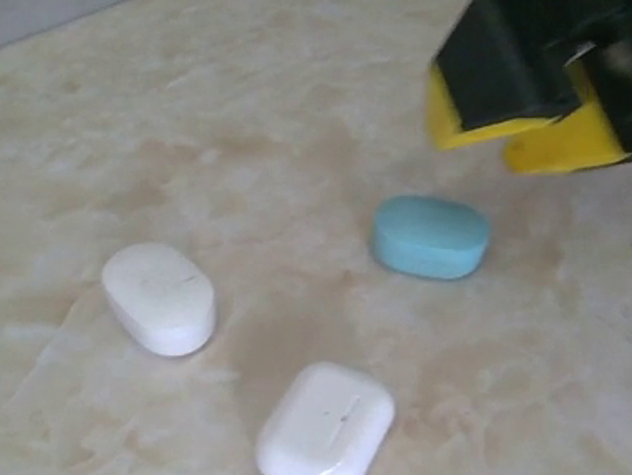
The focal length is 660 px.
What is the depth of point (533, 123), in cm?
26.6
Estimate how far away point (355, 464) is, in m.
0.247
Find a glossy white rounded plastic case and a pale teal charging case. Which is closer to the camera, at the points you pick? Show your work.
Glossy white rounded plastic case: at (320, 439), depth ≈ 25.0 cm
Pale teal charging case: at (425, 236), depth ≈ 32.6 cm
Compare the depths: 25.0 < 32.6
Closer: glossy white rounded plastic case
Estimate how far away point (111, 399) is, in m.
0.283
